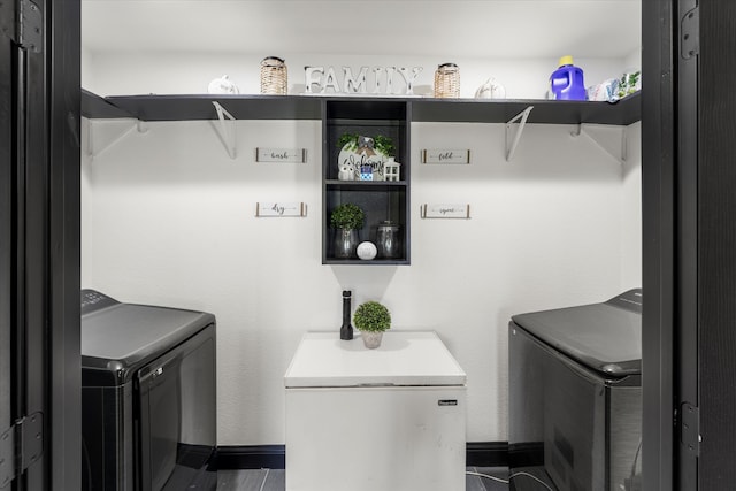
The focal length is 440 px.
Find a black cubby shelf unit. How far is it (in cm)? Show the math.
Pixel: (366, 190)
Edge pixels: (365, 99), (368, 263)
Size in pixels = sqrt((368 - 365)^2 + (263 - 99)^2) = 164 px
Real size: about 95.4 cm
Depth = focal length * real size / size in pixels = 440 * 95.4 / 164 = 256.0 cm
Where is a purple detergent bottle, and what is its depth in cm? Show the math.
Pixel: (567, 81)
Edge pixels: (562, 56), (572, 99)
Size in pixels = sqrt((572 - 562)^2 + (99 - 56)^2) = 44 px
Real size: about 23.9 cm
Depth = focal length * real size / size in pixels = 440 * 23.9 / 44 = 239.0 cm
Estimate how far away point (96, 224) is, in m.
2.562
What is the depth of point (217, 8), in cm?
218.9
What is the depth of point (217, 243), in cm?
259.6
